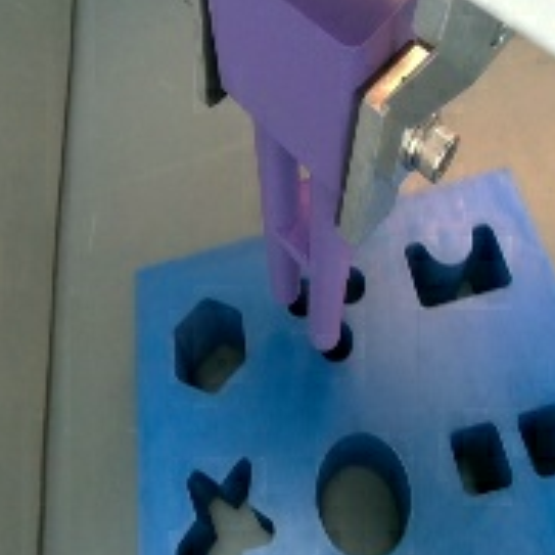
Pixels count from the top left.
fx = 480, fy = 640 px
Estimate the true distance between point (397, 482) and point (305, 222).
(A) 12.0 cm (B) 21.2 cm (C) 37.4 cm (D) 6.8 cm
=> A
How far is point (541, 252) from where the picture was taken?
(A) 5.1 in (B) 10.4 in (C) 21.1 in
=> B
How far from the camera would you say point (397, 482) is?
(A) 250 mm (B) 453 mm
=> A
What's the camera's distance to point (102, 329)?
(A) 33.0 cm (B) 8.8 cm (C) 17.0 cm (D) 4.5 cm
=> A
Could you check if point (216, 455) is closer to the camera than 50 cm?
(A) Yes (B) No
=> A
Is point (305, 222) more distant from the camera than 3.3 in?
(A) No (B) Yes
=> B
